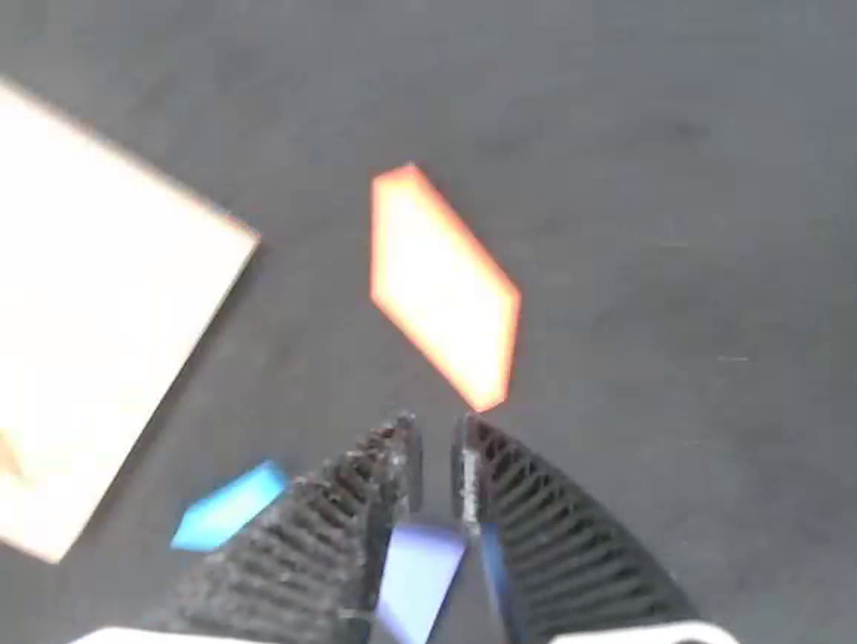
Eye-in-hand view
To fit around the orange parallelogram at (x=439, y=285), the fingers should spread 3.5 cm.
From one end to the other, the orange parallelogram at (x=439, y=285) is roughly 6.5 cm.
